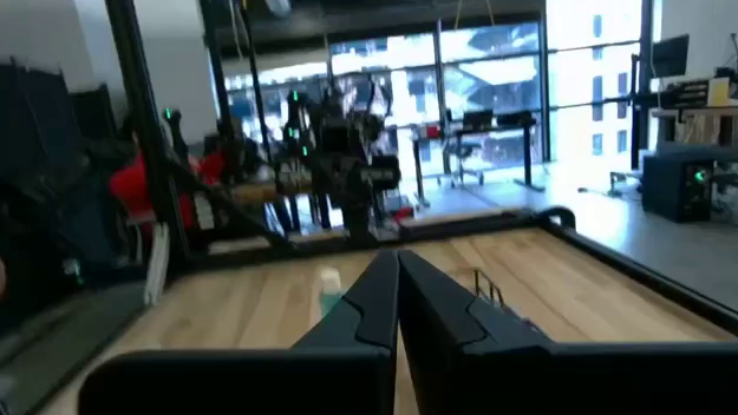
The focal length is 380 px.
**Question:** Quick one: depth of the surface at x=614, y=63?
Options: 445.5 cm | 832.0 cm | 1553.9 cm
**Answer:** 445.5 cm

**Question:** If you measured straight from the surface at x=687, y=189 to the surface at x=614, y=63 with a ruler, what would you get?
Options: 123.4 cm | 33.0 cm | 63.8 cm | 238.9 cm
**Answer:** 238.9 cm

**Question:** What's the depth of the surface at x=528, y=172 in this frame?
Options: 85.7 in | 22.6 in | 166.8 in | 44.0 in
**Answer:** 166.8 in

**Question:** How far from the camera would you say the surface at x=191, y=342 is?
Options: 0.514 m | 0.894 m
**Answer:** 0.514 m

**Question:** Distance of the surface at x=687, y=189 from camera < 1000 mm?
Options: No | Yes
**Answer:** No

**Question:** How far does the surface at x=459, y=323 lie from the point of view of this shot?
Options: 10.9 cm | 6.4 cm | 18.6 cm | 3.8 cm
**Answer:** 6.4 cm

